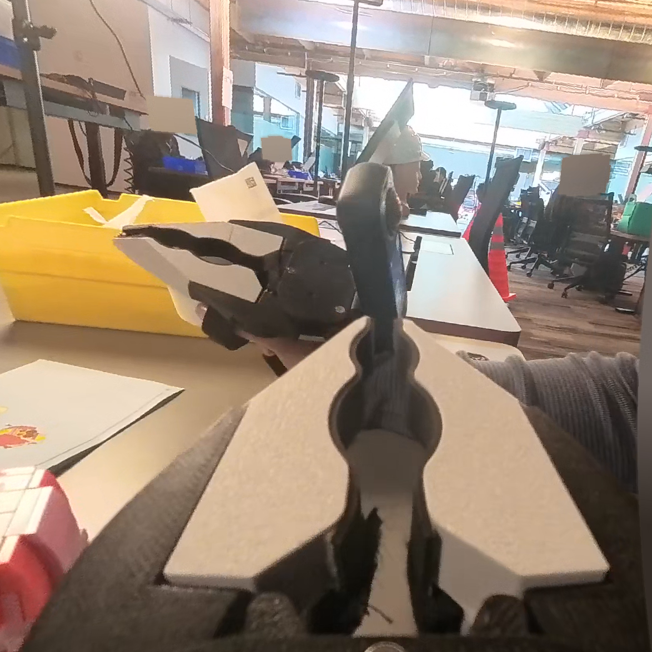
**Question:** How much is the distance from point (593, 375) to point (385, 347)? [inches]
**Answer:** around 5.7 in

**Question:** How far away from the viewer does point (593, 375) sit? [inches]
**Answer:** around 11.1 in

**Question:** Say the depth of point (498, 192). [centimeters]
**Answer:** around 199.5 cm

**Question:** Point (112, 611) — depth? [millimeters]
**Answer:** around 61 mm

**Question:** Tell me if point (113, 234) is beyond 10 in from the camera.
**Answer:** yes

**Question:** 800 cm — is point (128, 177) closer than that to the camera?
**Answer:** yes

